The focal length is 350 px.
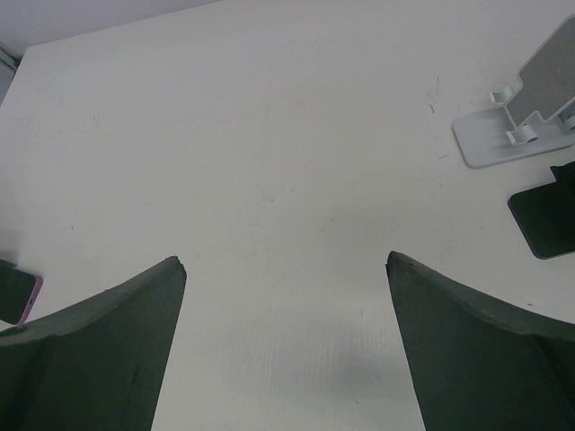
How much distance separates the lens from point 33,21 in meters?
0.71

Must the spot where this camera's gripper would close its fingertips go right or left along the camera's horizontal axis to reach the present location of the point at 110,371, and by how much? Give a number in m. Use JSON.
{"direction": "left", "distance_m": 0.044}

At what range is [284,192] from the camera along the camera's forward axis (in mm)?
442

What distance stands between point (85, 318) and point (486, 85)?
1.567 ft

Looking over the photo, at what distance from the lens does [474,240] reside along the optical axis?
14.04 inches

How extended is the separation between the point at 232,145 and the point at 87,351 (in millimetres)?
440

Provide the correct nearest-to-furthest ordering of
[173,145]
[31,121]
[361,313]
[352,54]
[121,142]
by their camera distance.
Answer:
[361,313] → [352,54] → [173,145] → [121,142] → [31,121]

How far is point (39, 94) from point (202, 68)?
370 mm

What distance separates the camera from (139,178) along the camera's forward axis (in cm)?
52.3

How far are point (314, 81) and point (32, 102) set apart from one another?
577 millimetres

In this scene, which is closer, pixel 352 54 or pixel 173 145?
pixel 352 54

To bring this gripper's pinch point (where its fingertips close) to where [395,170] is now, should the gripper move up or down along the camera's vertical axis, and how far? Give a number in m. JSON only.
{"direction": "up", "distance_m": 0.077}

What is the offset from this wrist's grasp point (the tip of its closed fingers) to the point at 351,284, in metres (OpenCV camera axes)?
(0.069, 0.051, 0.227)

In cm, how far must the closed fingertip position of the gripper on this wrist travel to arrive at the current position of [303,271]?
25.1

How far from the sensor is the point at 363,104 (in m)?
0.46

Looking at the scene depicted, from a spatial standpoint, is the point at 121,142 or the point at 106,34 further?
the point at 106,34

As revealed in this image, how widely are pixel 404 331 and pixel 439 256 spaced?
0.26m

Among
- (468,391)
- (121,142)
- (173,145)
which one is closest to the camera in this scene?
(468,391)

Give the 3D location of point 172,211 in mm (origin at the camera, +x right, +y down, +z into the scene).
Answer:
(-159, -12, 482)

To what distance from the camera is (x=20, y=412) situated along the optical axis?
62mm

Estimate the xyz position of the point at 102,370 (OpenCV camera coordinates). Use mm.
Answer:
(-45, 36, 84)

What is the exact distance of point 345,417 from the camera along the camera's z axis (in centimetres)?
33.0

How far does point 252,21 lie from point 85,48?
1.226 feet

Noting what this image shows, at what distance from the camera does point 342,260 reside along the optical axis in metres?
0.39

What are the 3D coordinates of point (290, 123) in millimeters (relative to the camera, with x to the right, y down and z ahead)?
(3, -133, 481)

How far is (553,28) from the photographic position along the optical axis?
42.0cm

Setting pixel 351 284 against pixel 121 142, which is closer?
pixel 351 284
